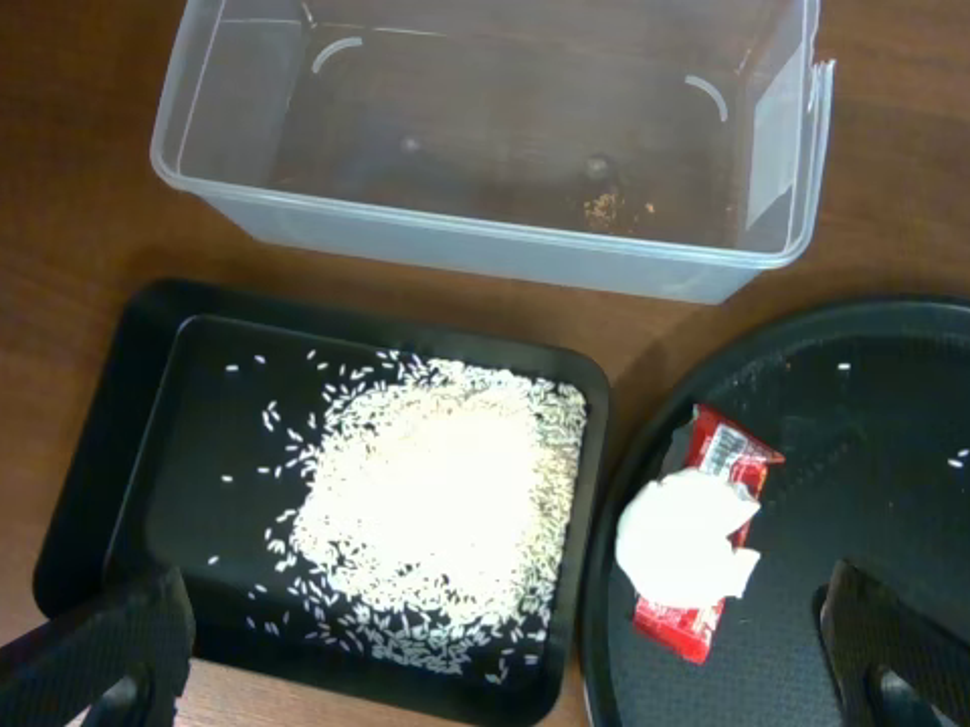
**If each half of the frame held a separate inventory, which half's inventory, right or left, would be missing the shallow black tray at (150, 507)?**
right

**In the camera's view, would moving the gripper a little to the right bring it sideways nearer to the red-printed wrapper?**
yes

